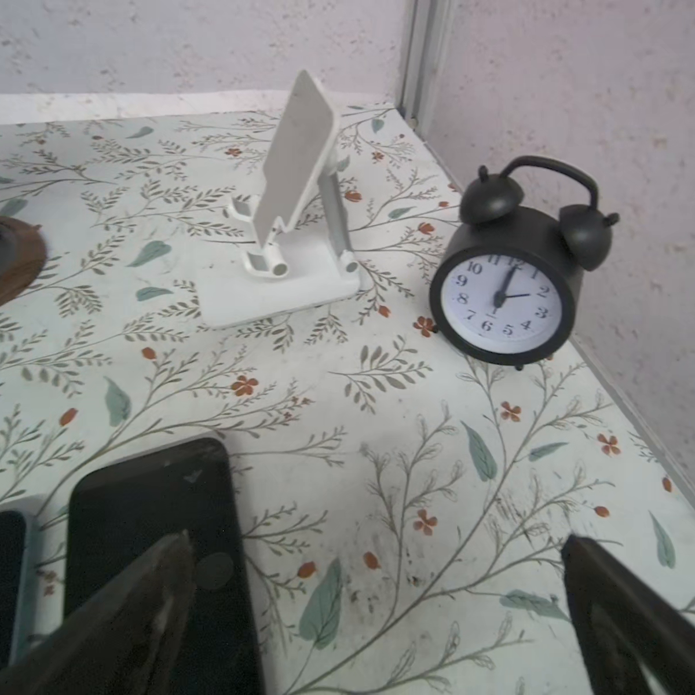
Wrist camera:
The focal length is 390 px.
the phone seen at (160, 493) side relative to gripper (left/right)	left
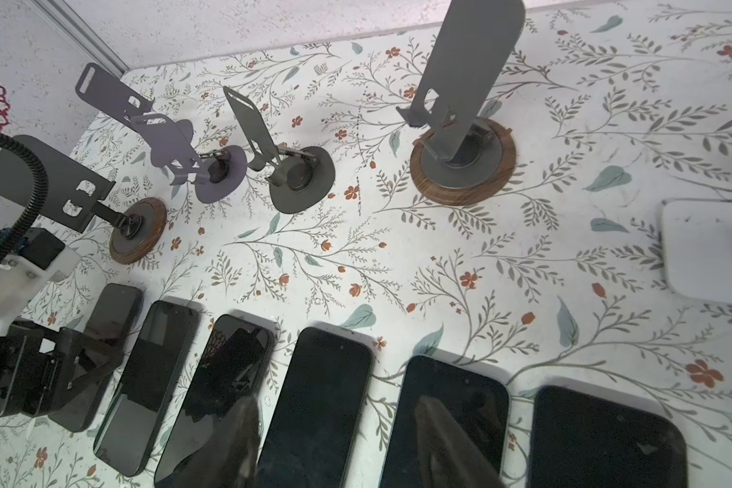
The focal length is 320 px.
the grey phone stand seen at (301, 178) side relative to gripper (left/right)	left
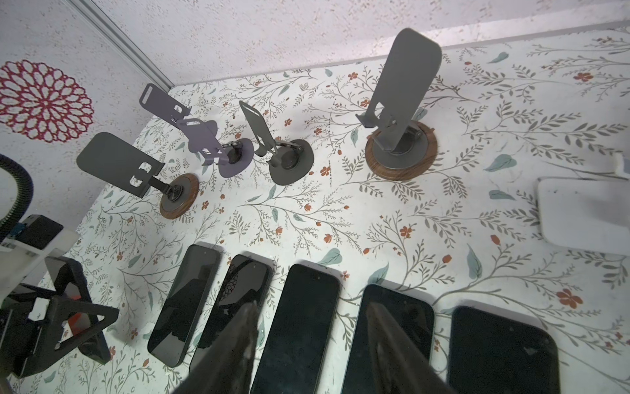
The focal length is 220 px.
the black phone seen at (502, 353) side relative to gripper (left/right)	right
